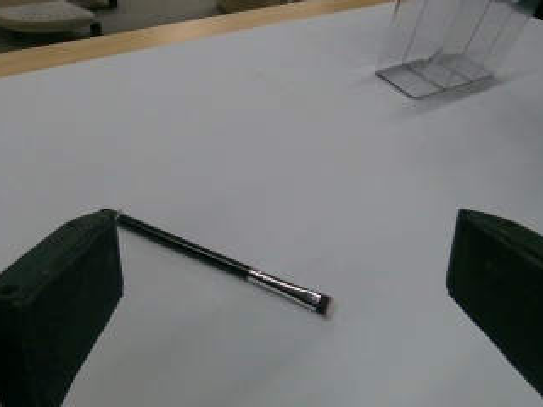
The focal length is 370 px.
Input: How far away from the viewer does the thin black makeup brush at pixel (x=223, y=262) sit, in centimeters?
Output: Maybe 20.9 cm.
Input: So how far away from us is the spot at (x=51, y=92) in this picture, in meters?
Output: It's about 0.309 m away.
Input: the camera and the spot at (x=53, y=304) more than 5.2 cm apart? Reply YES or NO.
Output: YES
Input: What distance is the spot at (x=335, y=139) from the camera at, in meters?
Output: Depth: 0.303 m.
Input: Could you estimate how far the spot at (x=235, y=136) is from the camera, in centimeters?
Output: The camera is 29.3 cm from the spot at (x=235, y=136).
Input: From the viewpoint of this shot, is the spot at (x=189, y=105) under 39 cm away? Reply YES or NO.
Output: YES
